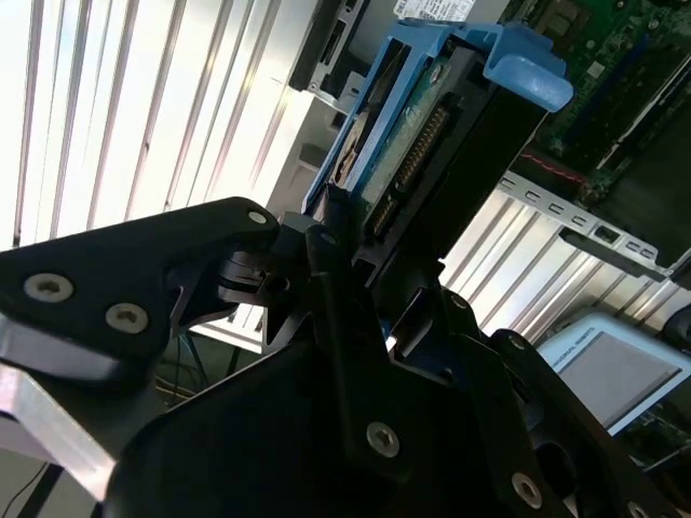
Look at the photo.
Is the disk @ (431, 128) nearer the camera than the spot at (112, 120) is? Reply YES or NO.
YES
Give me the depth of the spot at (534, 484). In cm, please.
7.0 centimetres
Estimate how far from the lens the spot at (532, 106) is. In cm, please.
10.6 centimetres
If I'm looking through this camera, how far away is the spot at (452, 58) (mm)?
119 millimetres
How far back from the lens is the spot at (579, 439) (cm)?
9.2 centimetres
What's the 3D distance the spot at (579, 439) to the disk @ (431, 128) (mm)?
83 millimetres
